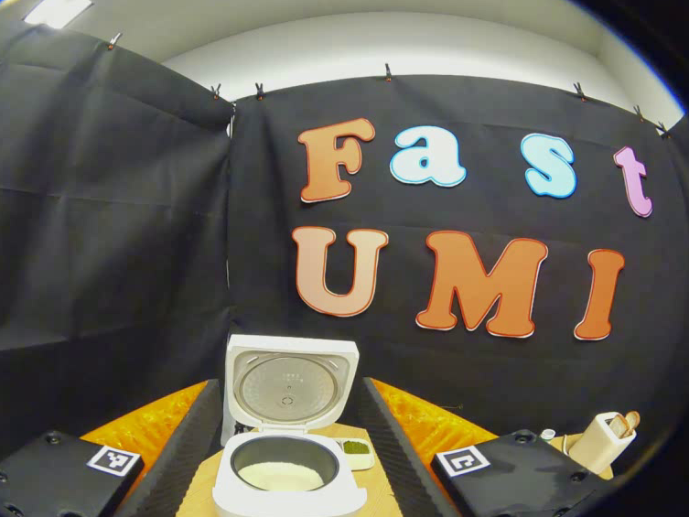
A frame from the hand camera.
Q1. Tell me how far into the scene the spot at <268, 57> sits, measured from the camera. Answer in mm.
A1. I'd estimate 1033 mm.

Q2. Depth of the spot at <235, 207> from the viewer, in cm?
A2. Looks like 104.9 cm.

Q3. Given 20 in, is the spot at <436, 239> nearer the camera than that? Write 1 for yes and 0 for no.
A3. 0

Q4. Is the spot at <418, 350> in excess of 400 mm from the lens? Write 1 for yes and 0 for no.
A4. 1

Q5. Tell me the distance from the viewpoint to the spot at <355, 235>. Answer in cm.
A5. Around 89.1 cm.

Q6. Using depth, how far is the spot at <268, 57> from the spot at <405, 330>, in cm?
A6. Around 141.7 cm.

